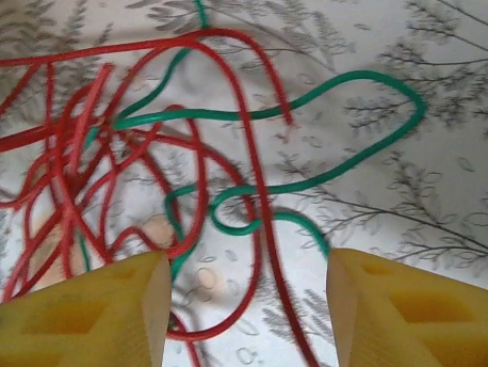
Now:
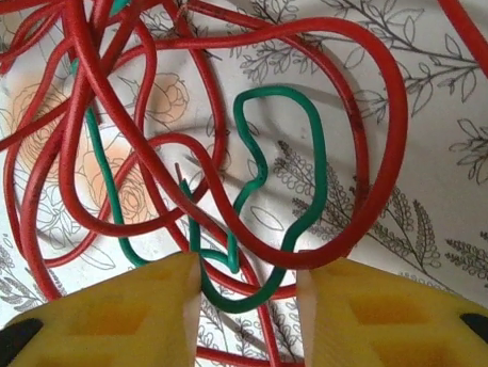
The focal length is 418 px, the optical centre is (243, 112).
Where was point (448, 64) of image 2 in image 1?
[359, 209]
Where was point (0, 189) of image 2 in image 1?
hidden
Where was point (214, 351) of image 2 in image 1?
out of view
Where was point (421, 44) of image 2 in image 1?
[342, 195]
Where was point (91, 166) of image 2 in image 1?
hidden
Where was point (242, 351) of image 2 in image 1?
out of view
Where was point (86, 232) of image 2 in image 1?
hidden
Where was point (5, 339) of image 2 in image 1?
on the gripper
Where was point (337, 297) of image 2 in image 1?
on the gripper
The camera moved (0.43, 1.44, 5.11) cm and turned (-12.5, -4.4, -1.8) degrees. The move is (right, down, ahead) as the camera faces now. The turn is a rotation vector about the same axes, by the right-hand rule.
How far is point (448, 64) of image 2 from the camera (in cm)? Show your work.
In image 1: (359, 209)
Lens distortion: small
With the camera's turn undone = (359, 209) rotated by (12.5, 4.4, 1.8) degrees = (389, 121)
Disparity in x = 389 − 448 = -59 px
Pixels from centre = 389 − 243 = 146 px
Depth = (focal length × move right − pixels from centre × move ahead) ÷ disparity = (418 × 0.43 − 146 × 5.11) ÷ (-59) = (179.74 − 746.06) ÷ (-59) = -566.32 ÷ (-59) = 9.6 cm
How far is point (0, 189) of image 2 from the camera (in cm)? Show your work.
In image 1: hidden, so can't triangulate
Depth ≈ 17.3 cm
